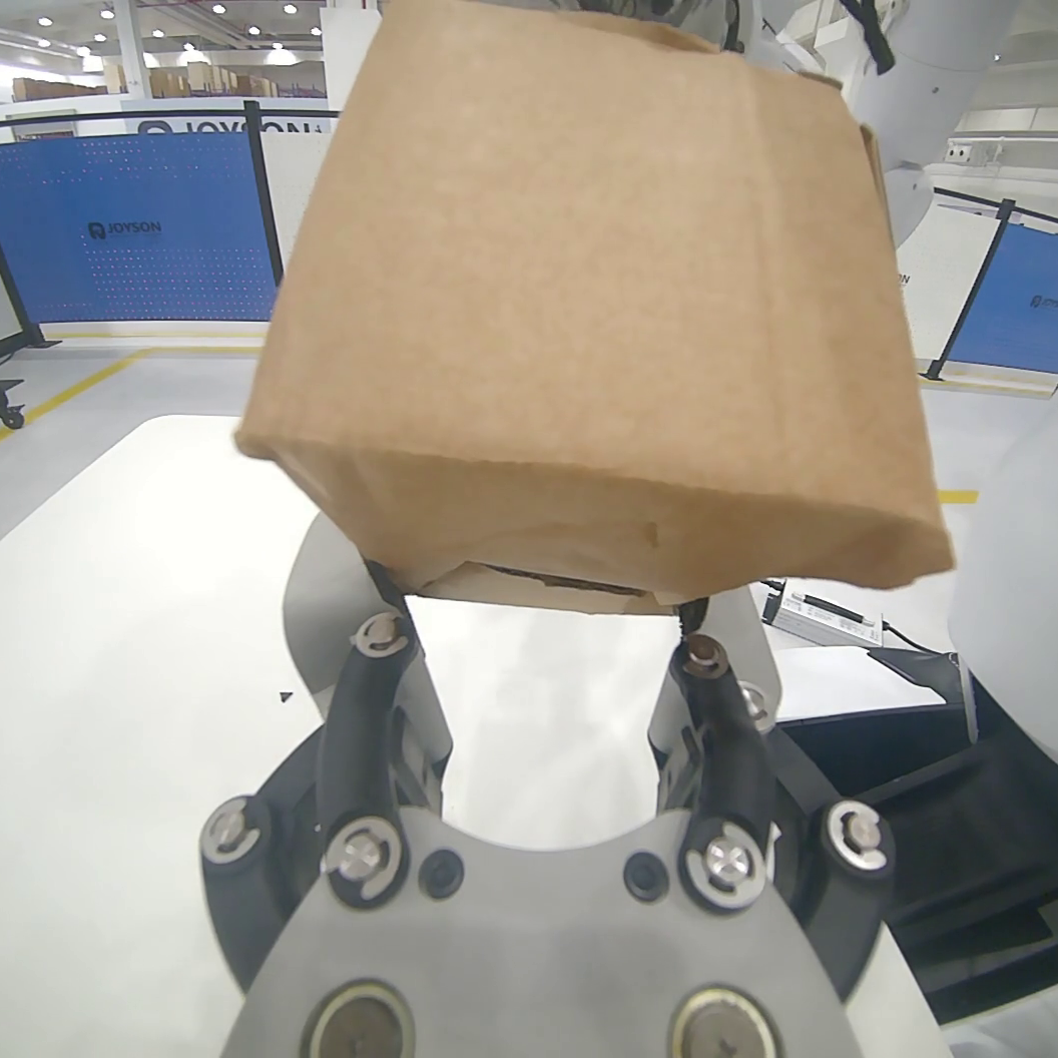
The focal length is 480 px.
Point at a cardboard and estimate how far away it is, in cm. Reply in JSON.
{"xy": [587, 332], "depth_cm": 5.7}
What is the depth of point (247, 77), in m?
3.502
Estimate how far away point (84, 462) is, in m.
1.620
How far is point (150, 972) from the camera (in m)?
0.177
